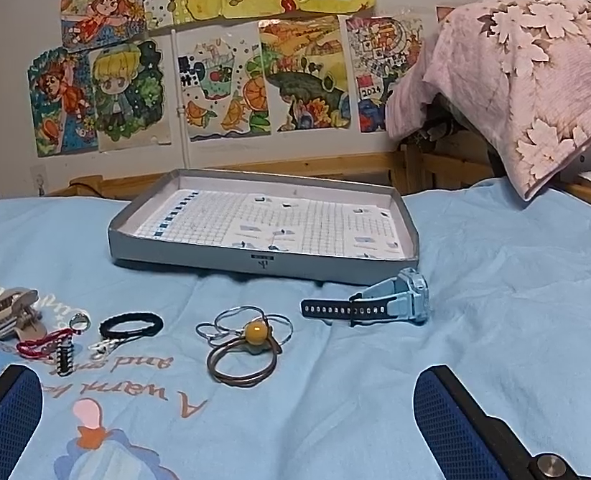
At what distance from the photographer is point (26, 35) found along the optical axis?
4.070 feet

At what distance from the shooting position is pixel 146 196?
599mm

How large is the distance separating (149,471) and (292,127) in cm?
127.0

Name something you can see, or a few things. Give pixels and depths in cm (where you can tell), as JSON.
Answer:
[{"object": "black braided bracelet", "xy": [131, 326]}, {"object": "yellow-bead hair tie", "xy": [245, 345]}, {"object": "grey tray", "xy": [257, 262], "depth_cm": 46.5}, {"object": "pink floral blanket", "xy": [543, 82], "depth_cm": 57.9}, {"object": "light blue watch", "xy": [372, 306], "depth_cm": 37.3}]

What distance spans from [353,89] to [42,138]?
107.8 cm

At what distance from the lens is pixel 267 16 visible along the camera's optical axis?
1.277 m

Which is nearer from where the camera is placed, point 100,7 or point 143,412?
point 143,412

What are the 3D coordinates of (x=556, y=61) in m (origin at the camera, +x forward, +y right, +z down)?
(0.581, 0.433, -0.281)

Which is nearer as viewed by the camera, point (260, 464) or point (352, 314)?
point (260, 464)

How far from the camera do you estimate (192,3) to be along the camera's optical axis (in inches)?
49.38

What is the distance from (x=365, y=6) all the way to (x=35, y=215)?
3.909 ft

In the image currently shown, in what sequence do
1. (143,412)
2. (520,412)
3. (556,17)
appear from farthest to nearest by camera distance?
(556,17) > (143,412) > (520,412)

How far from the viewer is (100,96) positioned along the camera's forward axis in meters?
1.317

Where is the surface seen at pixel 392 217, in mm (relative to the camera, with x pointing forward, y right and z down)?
(648, 145, -34)

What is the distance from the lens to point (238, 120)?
1360 millimetres

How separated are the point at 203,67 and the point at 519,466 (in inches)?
55.69

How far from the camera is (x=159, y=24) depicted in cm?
126.6

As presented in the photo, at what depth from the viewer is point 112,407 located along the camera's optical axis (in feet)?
0.812
